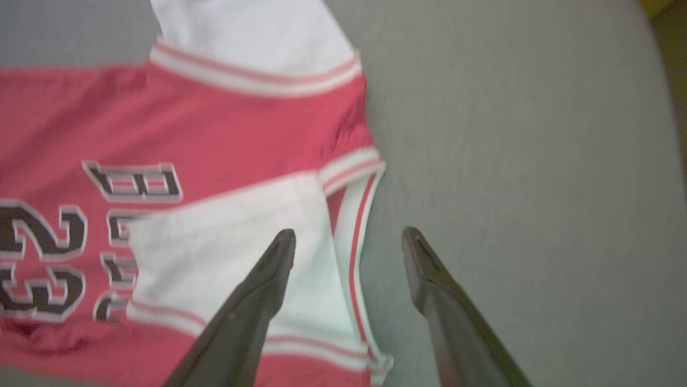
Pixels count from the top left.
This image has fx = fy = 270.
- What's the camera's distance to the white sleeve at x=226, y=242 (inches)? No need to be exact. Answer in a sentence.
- The white sleeve at x=226, y=242 sits 7 in from the camera.
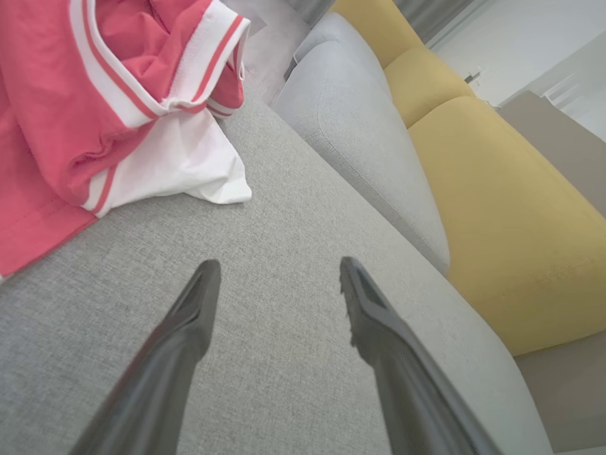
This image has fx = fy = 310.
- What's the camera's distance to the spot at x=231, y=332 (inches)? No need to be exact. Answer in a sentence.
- The spot at x=231, y=332 sits 7 in from the camera.
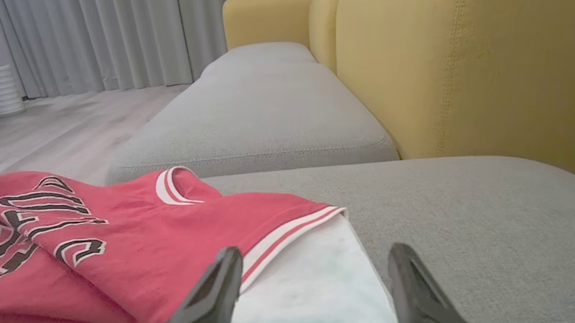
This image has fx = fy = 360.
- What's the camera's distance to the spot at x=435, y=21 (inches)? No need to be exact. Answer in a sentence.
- The spot at x=435, y=21 sits 23 in from the camera.
